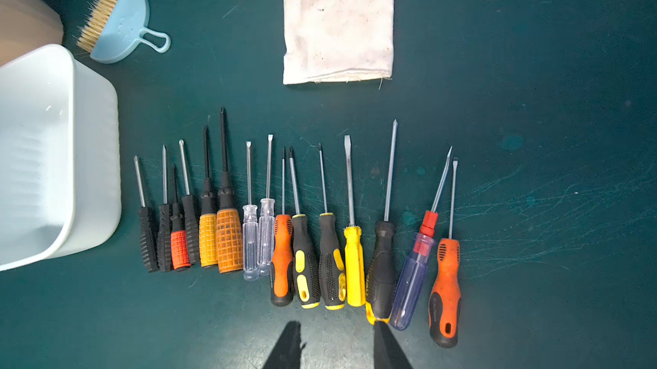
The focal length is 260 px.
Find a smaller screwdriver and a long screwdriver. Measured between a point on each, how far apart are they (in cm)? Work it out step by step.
Smaller screwdriver: pixel (144, 213), depth ≈ 31.9 cm
Long screwdriver: pixel (412, 277), depth ≈ 23.5 cm
Difference in the image plane ≈ 30.7 cm
Depth difference = 31.9 − 23.5 = 8.4 cm
Straight-line distance = √(difference in the image plane² + depth difference²) = √(30.7² + 8.4²) = 31.8 cm
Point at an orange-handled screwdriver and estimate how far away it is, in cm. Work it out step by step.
Location: (281, 269)
Opposite edges: (282, 152), (282, 306)
Size in pixels = 306 − 152 = 154 px
Actual size ≈ 15.4 cm
Distance = focal length × actual size / size in pixels = 260 × 15.4 / 154 = 26.0 cm
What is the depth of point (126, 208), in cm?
33.7
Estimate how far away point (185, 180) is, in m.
0.318
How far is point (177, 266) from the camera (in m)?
0.290
